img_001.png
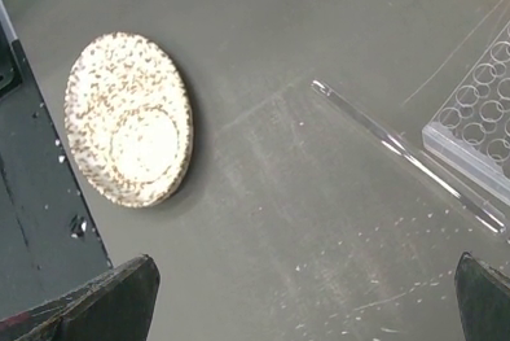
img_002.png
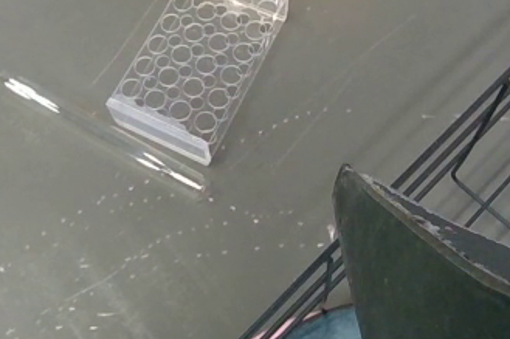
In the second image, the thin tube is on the left.
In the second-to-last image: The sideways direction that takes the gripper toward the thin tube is right.
